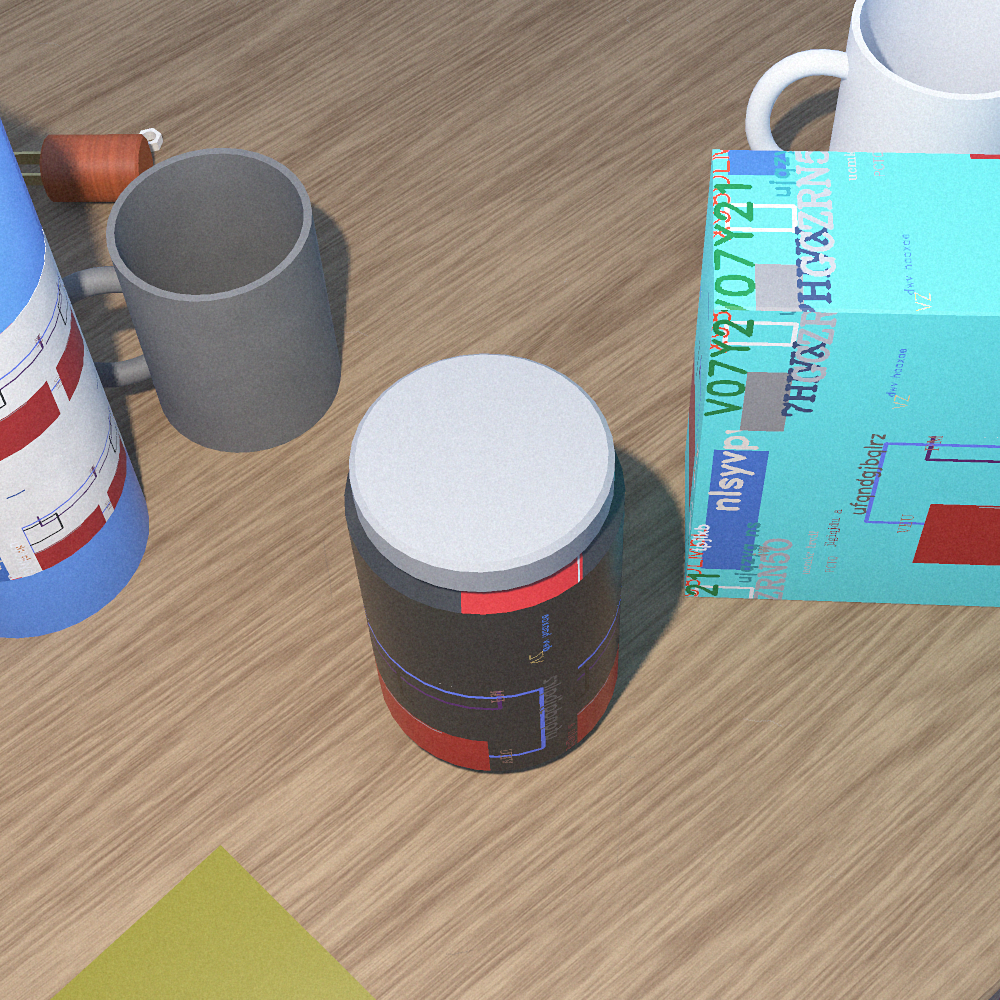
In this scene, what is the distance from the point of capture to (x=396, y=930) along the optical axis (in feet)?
1.861

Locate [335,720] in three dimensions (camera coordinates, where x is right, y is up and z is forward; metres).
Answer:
(-0.058, -0.078, 0.611)

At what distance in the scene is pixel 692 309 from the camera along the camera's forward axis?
709 millimetres

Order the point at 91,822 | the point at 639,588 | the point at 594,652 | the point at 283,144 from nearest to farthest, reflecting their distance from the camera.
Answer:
the point at 594,652
the point at 91,822
the point at 639,588
the point at 283,144

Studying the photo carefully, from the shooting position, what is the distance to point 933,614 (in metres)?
0.625

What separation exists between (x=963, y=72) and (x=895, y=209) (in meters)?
0.234

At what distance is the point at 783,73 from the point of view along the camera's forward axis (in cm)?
66.9

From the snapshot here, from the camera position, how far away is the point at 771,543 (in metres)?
0.599

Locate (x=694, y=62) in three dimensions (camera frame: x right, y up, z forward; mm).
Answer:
(89, 201, 789)

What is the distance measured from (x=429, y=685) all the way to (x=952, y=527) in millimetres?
186

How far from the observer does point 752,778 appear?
59.2 cm

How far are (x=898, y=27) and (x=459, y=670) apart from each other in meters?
0.343

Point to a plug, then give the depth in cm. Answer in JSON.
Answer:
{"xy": [87, 165], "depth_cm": 73.2}

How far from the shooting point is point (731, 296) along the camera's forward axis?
0.497m

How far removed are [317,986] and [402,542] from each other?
16.1cm

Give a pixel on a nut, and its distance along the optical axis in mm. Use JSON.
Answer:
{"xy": [154, 137], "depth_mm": 773}

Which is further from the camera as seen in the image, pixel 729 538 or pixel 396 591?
pixel 729 538

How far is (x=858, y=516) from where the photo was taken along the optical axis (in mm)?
581

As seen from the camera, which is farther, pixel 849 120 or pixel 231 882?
pixel 849 120
